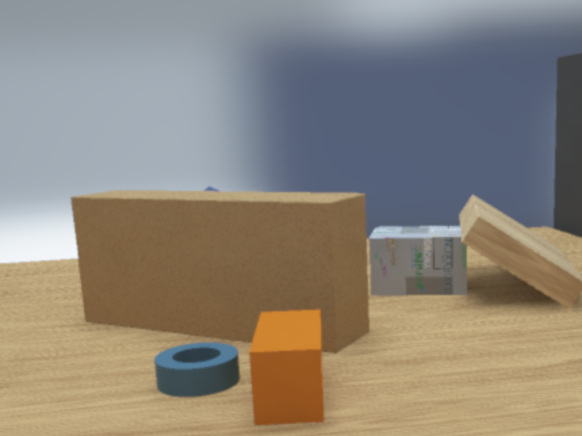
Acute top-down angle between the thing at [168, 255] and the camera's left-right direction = 31 deg
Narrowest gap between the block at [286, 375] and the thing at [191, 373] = 1.6 cm
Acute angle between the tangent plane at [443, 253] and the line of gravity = 0 deg
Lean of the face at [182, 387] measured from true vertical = 0 deg
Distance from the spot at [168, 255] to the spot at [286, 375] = 22.3 cm
